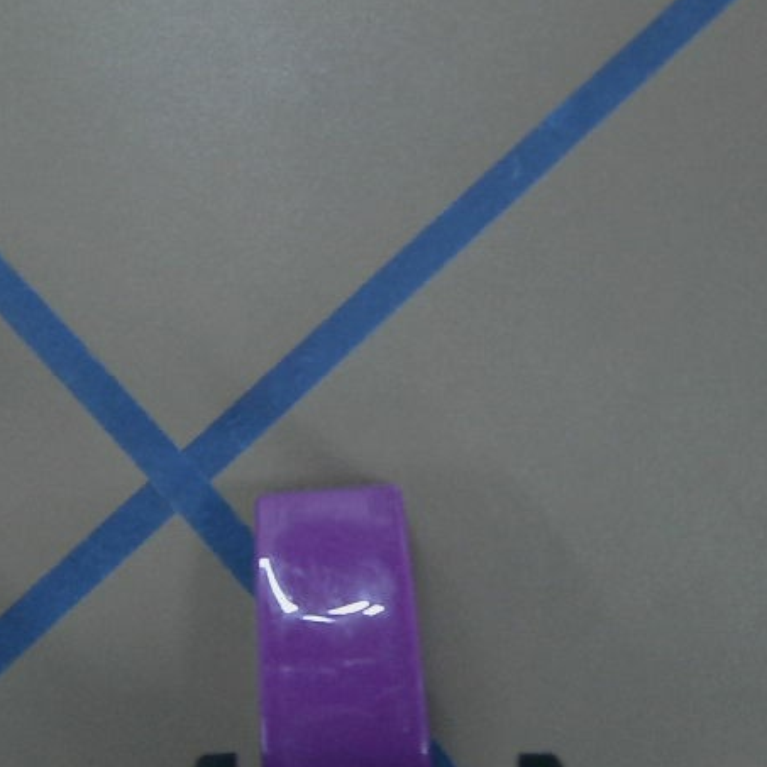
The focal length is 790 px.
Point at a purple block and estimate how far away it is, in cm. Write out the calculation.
Location: (339, 637)
Edges: (259, 632), (414, 625)
Size in pixels = √((414 - 259)² + (632 - 625)²) = 155 px
Real size ≈ 2.9 cm
Depth = focal length × real size / size in pixels = 790 × 2.9 / 155 = 14.8 cm
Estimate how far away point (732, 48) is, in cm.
19.3
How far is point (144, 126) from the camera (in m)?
0.196
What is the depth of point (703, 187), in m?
0.189
